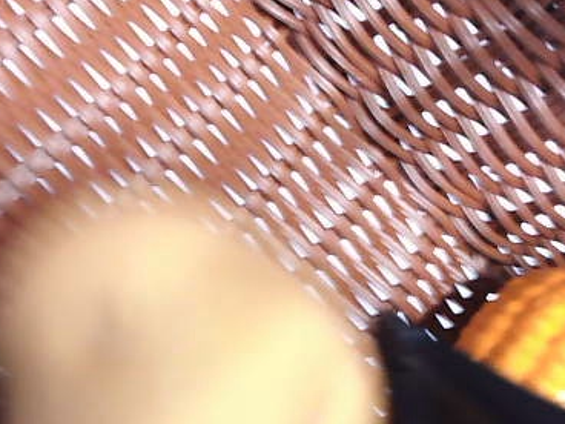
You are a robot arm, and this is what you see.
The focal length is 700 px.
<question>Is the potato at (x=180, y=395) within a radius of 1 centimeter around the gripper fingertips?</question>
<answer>Nope.</answer>
